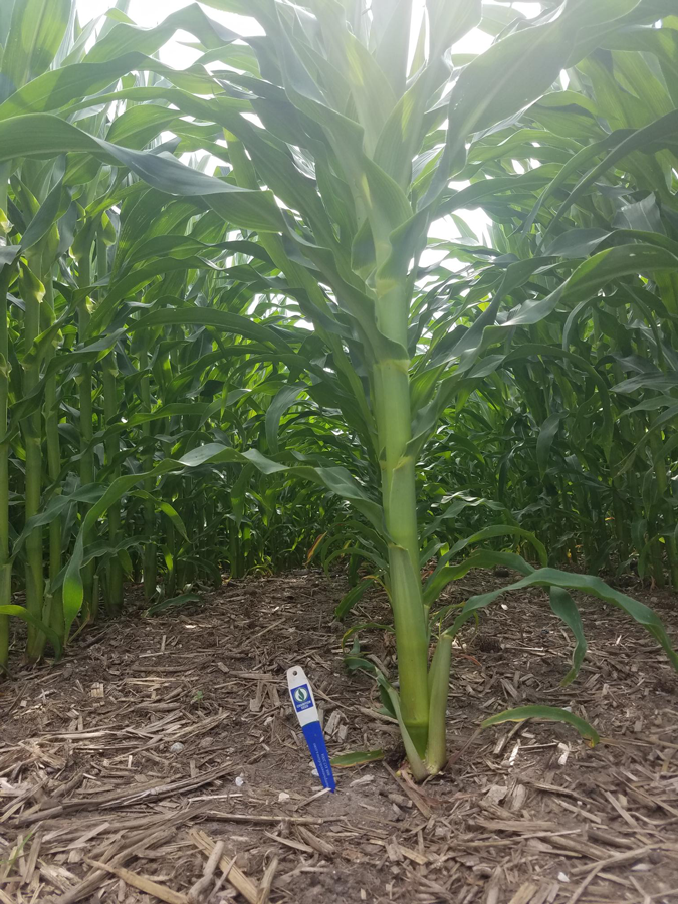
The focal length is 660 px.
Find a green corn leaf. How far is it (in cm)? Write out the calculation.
Pixel: (545, 717)
Endpoints: (485, 719), (595, 729)
Size in the image = √((595 - 485)² + (729 - 719)²) = 110 px
Physical size ≈ 11.5 cm
Depth = focal length · physical size / size in the image = 660 · 11.5 / 110 = 69.0 cm
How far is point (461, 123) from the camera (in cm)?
68.6
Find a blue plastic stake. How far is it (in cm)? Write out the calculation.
Pixel: (310, 723)
Endpoints: (294, 666), (332, 793)
Size in the image = √((332 - 294)² + (793 - 666)²) = 133 px
Physical size ≈ 14.0 cm
Depth = focal length · physical size / size in the image = 660 · 14.0 / 133 = 69.5 cm
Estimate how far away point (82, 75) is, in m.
0.737
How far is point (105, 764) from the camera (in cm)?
78.8
